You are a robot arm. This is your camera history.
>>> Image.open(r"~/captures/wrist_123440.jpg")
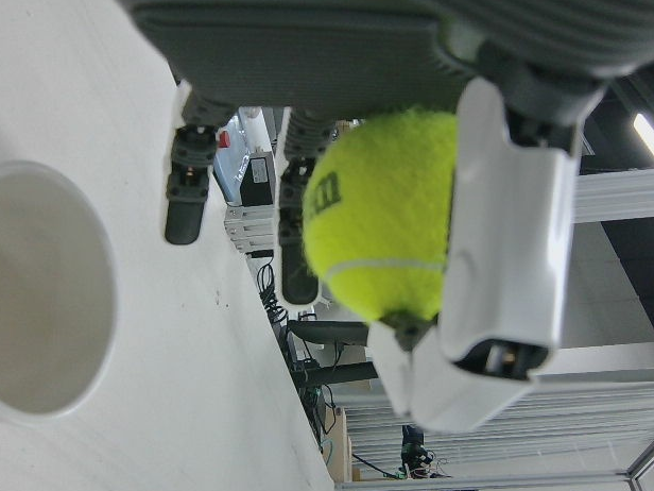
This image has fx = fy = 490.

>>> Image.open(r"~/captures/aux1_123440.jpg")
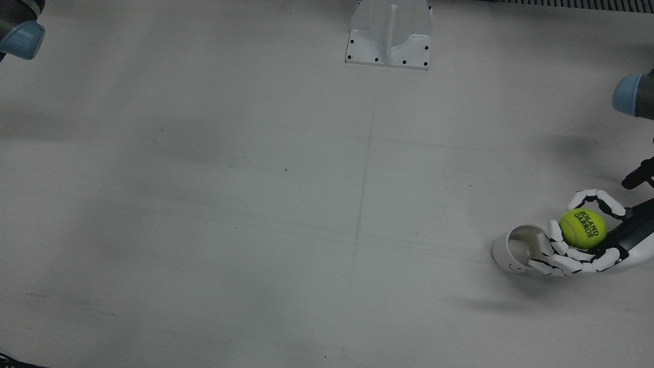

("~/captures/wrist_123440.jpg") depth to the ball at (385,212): 11.0 cm
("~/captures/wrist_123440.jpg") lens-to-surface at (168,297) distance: 48.2 cm
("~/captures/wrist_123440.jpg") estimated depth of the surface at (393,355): 10.9 cm
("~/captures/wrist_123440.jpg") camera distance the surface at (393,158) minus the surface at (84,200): -9.4 cm
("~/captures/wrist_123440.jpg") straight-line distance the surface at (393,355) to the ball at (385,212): 3.2 cm
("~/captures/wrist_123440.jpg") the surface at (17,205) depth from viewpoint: 18.9 cm
